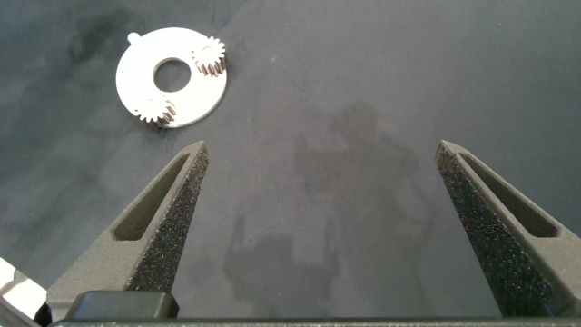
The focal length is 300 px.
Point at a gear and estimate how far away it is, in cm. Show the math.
Position in the image: (211, 60)
Edge pixels: (201, 45), (222, 71)
Apparent size = sqrt((222 - 201)^2 + (71 - 45)^2) = 33 px
Physical size: about 4.2 cm
Depth = focal length * physical size / apparent size = 300 * 4.2 / 33 = 38.2 cm
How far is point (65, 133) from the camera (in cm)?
36.2
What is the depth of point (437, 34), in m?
0.422
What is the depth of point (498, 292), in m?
0.086
